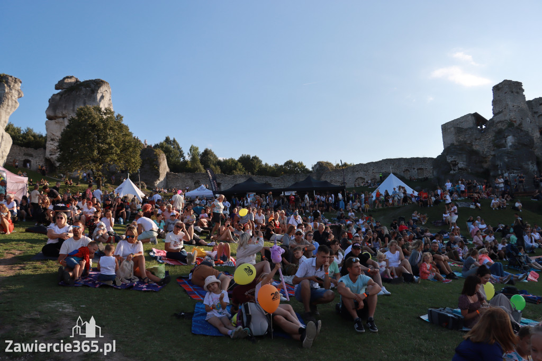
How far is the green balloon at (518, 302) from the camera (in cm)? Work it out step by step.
Edge pixels: (517, 294), (517, 310)
Actual span ≈ 28.4 cm
Apparent span = 310 - 294 = 16 px
Focal length ≈ 330 px
Distance = focal length × actual span / apparent span = 330 × 28.4 / 16 = 585.8 cm
